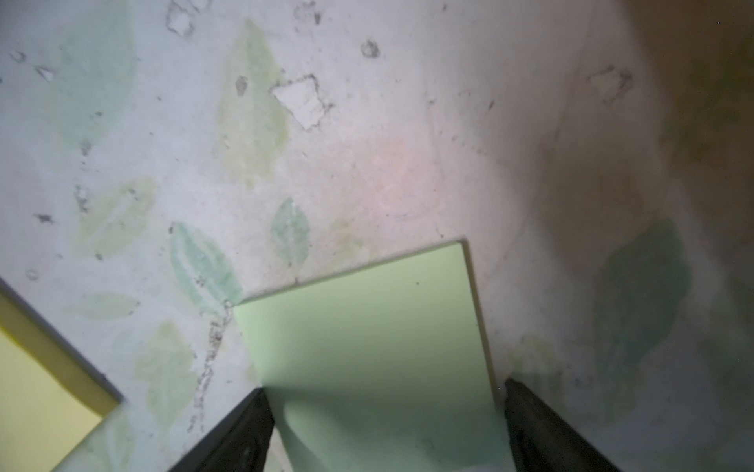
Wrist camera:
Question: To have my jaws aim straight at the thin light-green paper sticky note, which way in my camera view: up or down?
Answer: up

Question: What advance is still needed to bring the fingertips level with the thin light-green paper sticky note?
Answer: 0.007 m

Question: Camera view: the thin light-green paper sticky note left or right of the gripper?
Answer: left

